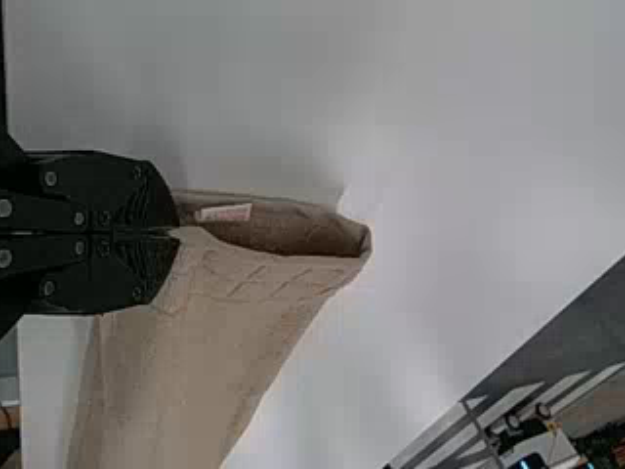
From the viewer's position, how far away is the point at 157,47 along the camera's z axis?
170 mm

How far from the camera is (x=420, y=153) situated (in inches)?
10.31

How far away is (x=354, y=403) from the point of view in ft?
1.772

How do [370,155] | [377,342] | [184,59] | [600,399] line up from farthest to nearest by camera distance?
1. [600,399]
2. [377,342]
3. [370,155]
4. [184,59]

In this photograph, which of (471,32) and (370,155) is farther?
(370,155)

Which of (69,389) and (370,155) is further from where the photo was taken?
(69,389)

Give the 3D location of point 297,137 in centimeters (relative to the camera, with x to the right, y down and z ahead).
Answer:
(-0.7, -5.1, 22.3)

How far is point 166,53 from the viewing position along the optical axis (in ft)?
0.568

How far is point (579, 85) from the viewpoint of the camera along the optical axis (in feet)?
0.870

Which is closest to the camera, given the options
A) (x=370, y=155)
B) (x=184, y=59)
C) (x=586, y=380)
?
(x=184, y=59)

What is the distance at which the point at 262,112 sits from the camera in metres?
0.206

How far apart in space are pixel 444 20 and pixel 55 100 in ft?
0.584

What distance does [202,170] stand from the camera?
8.60 inches

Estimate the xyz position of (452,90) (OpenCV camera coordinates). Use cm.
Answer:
(7.9, -8.1, 23.5)

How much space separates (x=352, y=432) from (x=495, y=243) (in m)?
0.398

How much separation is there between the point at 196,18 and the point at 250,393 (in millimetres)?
332

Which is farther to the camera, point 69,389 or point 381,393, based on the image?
point 381,393

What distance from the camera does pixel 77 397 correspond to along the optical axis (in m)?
0.325

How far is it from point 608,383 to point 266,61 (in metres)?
6.826

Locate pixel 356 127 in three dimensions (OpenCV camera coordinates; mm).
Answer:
(24, -58, 231)

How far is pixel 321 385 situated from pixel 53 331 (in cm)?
28.4

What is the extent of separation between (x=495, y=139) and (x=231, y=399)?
316 mm

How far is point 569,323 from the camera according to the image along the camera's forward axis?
11.102 feet
